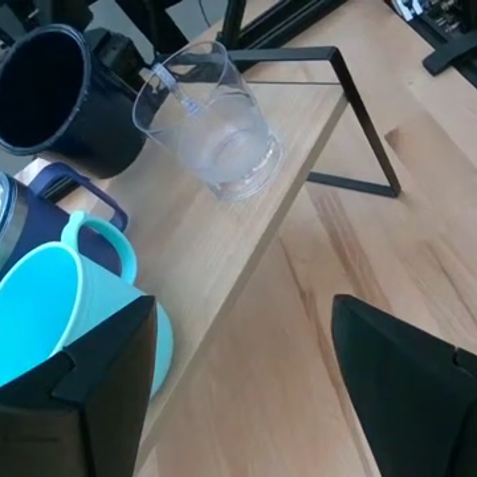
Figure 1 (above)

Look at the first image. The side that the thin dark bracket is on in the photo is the right.
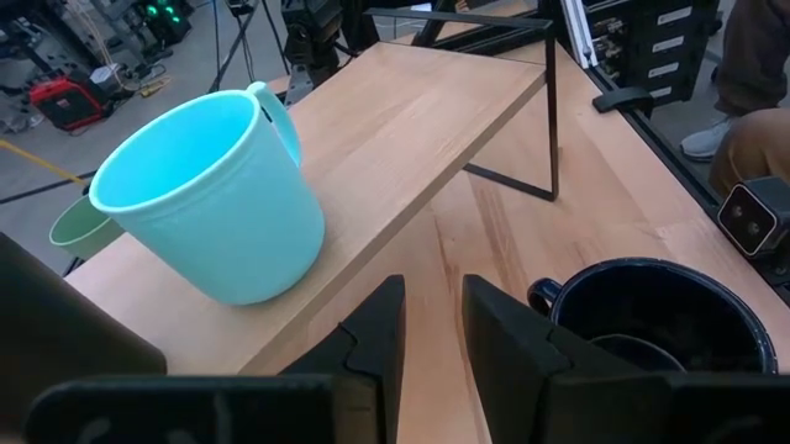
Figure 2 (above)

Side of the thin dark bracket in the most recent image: right.
